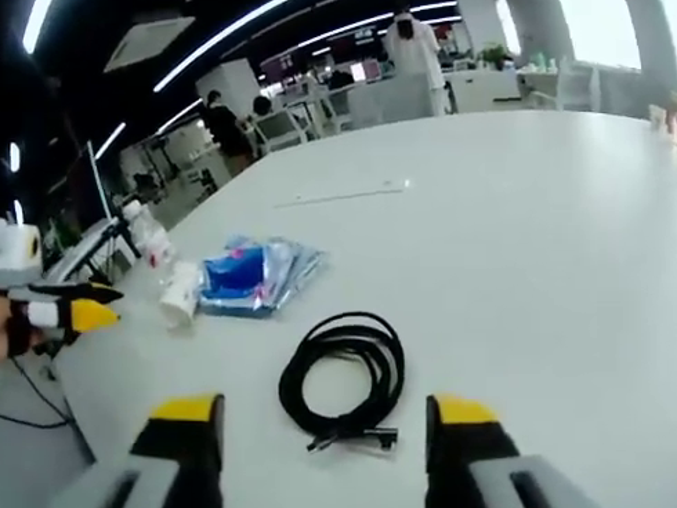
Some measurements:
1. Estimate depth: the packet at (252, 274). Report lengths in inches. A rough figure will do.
14
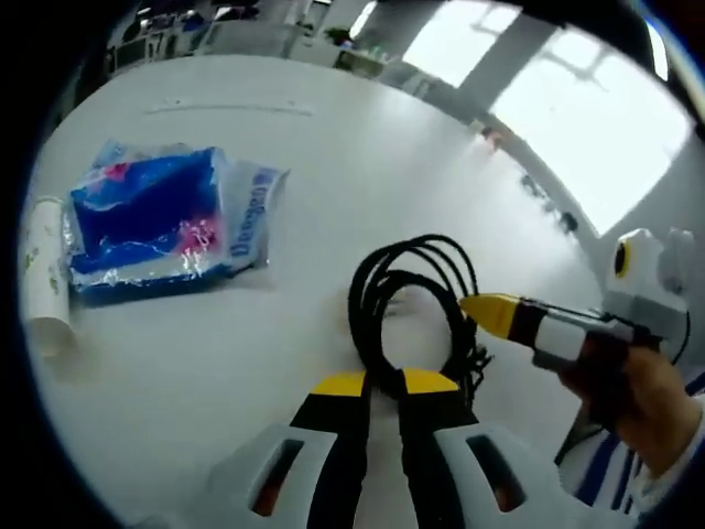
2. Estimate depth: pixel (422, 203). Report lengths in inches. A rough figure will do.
11
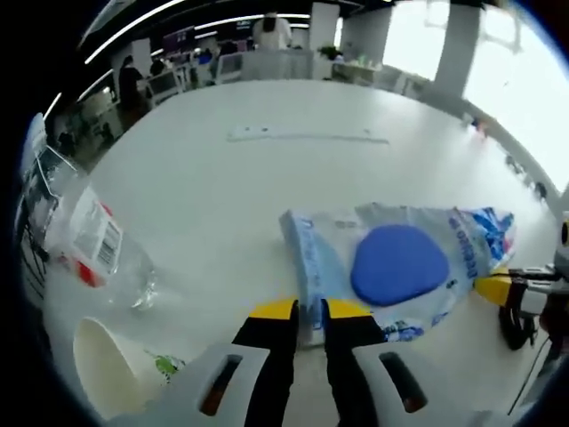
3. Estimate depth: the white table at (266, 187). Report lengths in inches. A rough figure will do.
8
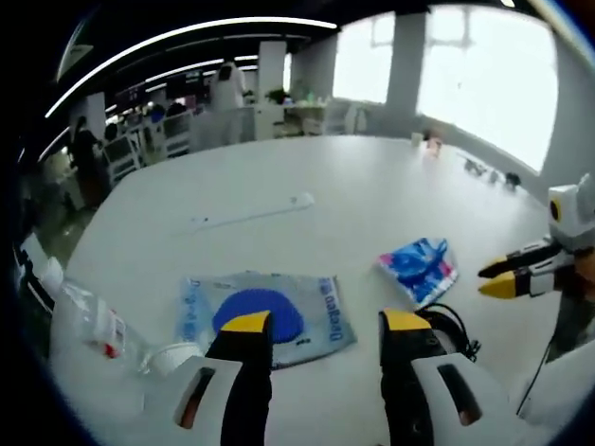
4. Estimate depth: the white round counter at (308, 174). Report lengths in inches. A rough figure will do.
22
